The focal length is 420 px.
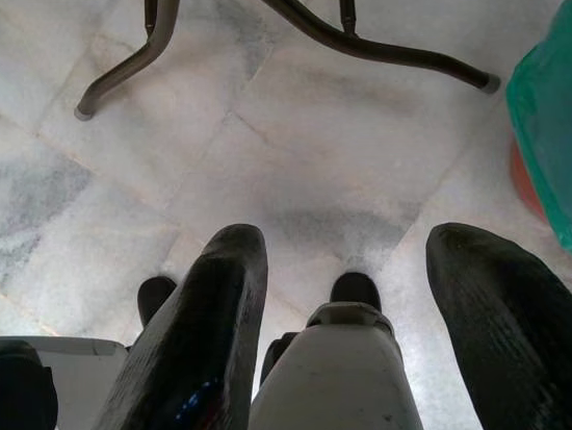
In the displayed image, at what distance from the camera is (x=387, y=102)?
613 millimetres

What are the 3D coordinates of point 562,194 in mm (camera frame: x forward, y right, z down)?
(367, 246, -18)

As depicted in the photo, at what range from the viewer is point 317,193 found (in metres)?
0.619

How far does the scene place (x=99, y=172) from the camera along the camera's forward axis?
67.6cm

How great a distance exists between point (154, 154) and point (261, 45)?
0.239 meters

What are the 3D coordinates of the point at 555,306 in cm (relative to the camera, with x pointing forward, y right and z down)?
(6.2, 4.0, 1.4)

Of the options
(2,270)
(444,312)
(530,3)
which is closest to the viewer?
(444,312)

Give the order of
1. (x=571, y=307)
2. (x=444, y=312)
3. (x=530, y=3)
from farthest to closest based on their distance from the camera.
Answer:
(x=530, y=3)
(x=444, y=312)
(x=571, y=307)

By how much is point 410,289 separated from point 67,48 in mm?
681

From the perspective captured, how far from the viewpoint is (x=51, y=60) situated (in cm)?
71.4

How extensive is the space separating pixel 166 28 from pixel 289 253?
335mm

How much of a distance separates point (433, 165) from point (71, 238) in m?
0.569

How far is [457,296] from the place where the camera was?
0.281 feet

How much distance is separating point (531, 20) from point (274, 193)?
1.457ft

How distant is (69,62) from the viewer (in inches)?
27.85

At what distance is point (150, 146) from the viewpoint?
666mm

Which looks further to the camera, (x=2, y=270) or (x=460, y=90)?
(x=2, y=270)

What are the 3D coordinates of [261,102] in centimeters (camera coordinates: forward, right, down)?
(64.2, -3.6, -17.2)

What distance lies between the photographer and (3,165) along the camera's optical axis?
708mm

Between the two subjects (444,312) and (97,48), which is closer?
(444,312)

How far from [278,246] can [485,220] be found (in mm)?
295

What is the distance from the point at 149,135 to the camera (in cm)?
66.8

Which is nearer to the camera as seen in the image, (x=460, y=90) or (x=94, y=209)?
(x=460, y=90)
